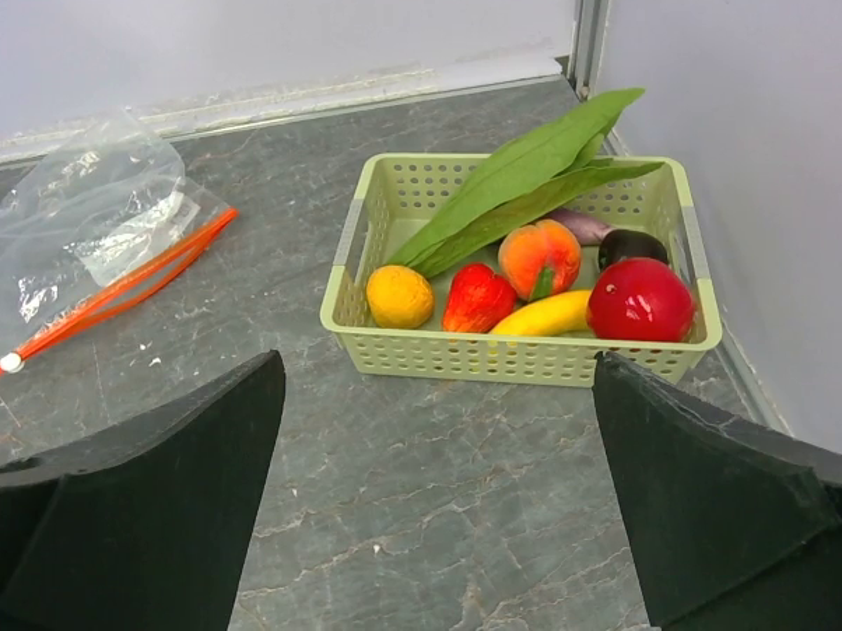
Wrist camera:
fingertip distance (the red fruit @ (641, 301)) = 28 cm
